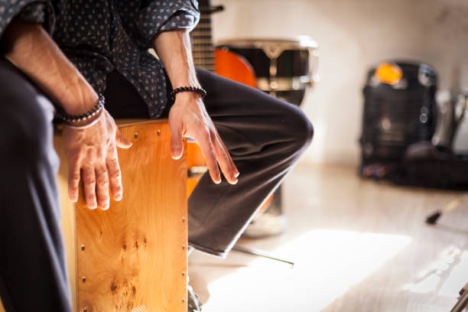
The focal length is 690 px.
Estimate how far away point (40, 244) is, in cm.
98.0
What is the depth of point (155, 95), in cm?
129.4
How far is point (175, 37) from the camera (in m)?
1.314
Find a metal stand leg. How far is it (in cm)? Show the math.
Position in the image: (260, 254)
Edges: (232, 247), (294, 263)
Apparent span = √((294 − 232)² + (263 − 247)²) = 64 px
Actual span ≈ 15.9 cm
Distance = focal length × actual span / apparent span = 690 × 15.9 / 64 = 171.4 cm
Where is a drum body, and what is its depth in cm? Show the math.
Position in the image: (279, 64)
Edges: (220, 41), (316, 79)
Apparent span = √((316 − 220)² + (79 − 41)²) = 103 px
Actual span ≈ 30.3 cm
Distance = focal length × actual span / apparent span = 690 × 30.3 / 103 = 203.0 cm
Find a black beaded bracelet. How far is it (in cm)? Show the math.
Position in the image: (82, 116)
Edges: (61, 120), (103, 105)
Apparent span = √((103 − 61)² + (120 − 105)²) = 45 px
Actual span ≈ 7.1 cm
Distance = focal length × actual span / apparent span = 690 × 7.1 / 45 = 108.9 cm
